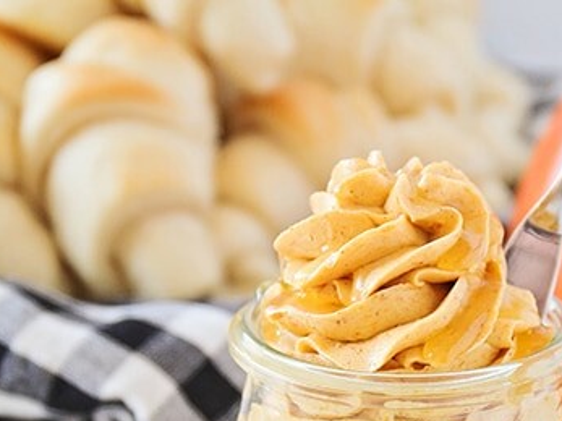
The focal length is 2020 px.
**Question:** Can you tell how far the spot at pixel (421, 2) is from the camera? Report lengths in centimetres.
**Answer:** roughly 68.8 cm

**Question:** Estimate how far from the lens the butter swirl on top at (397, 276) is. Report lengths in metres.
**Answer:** roughly 0.394 m

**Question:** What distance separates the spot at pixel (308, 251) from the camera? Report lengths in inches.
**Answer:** roughly 15.8 in

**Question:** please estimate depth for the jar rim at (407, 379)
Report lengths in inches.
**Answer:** roughly 15.0 in

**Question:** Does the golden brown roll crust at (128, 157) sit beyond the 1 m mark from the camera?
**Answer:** no

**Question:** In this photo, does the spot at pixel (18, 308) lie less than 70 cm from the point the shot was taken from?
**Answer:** yes

